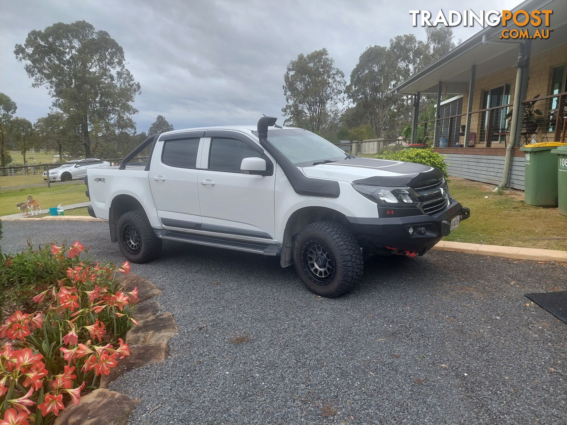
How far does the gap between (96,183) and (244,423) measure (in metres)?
4.60

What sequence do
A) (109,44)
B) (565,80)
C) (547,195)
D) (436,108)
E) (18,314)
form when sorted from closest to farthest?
(18,314) < (547,195) < (565,80) < (436,108) < (109,44)

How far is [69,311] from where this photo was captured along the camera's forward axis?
290 centimetres

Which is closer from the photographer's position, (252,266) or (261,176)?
(261,176)

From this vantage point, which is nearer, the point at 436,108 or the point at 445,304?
the point at 445,304

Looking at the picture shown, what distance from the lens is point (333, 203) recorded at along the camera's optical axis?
355 cm

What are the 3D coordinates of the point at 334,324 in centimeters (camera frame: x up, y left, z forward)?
(-97, -44, 320)

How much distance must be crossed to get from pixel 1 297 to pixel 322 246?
9.16ft

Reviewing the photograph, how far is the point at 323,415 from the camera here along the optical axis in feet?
6.95

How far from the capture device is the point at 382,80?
1686 inches

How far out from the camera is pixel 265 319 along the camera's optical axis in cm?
336

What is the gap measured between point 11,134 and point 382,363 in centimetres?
4120

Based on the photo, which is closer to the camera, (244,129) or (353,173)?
(353,173)

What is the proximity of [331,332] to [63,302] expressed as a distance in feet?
6.88

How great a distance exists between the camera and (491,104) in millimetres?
14312

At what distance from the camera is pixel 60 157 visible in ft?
138

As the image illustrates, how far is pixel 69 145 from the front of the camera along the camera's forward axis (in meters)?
38.3

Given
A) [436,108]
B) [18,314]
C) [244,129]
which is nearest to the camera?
[18,314]

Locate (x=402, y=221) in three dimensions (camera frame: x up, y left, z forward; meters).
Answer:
(-0.08, -1.07, 3.31)

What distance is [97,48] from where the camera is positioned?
38375 millimetres

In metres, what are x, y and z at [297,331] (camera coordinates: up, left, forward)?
(-1.00, -0.12, 3.11)

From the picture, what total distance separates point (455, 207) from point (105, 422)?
3632mm

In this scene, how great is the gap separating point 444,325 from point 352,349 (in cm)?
89
